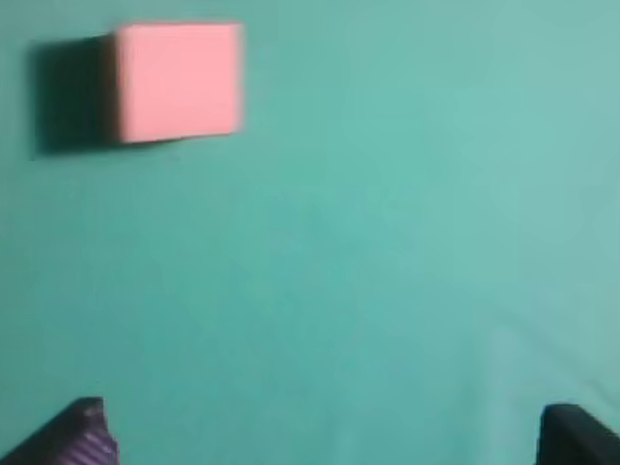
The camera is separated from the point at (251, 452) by 262 millimetres.
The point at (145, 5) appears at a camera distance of 226 millimetres.
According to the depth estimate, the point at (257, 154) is 248 millimetres from the camera.
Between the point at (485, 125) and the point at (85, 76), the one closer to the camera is the point at (85, 76).
